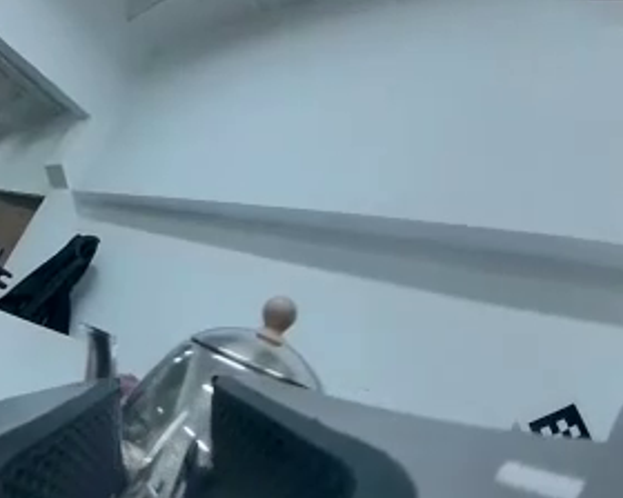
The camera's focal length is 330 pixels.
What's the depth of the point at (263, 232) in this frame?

approx. 55.2 inches

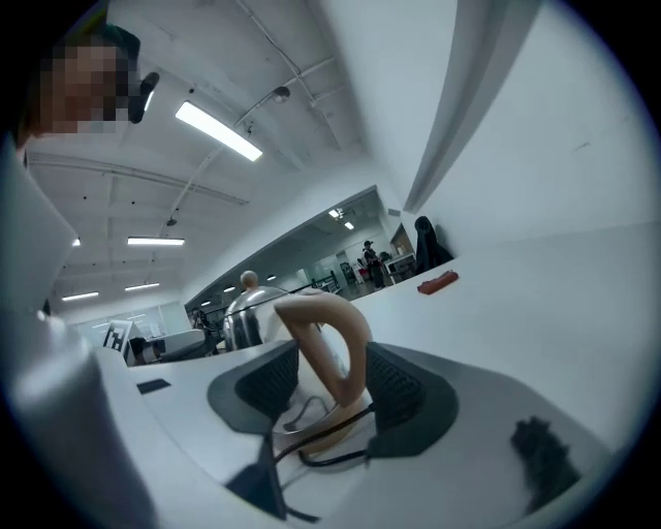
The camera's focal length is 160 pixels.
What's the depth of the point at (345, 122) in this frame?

approx. 75.6 inches

